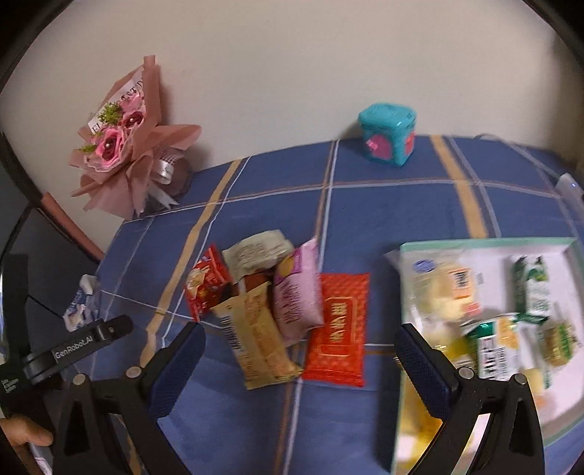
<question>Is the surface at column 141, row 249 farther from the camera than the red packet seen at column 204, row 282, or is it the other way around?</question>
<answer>The surface at column 141, row 249.</answer>
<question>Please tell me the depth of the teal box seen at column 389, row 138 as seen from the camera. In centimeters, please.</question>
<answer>29.2 cm.</answer>
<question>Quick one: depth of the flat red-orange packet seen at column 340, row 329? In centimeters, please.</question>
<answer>19.6 cm.</answer>
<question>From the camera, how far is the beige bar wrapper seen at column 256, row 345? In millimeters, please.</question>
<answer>174 mm.</answer>
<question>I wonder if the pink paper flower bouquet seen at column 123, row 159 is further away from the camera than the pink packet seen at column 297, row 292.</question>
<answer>Yes.</answer>
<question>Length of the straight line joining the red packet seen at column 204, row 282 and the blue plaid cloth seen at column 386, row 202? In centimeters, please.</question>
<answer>25.1 cm.</answer>
